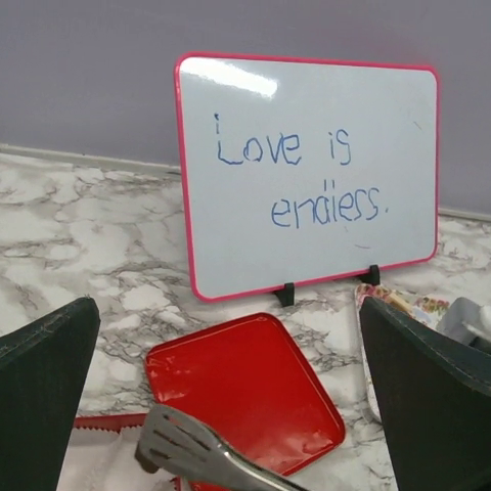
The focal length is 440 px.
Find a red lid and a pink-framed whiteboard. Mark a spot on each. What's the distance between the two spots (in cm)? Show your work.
Red lid: at (231, 373), depth ≈ 51.7 cm
Pink-framed whiteboard: at (310, 132), depth ≈ 59.0 cm
Gap in the image plane ≈ 31.8 cm
Depth gap = 59.0 − 51.7 = 7.3 cm
Straight-line distance = √(gap in the image plane² + depth gap²) = √(31.8² + 7.3²) = 32.6 cm
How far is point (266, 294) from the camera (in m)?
0.614
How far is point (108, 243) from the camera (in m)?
0.606
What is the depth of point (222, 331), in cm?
55.2
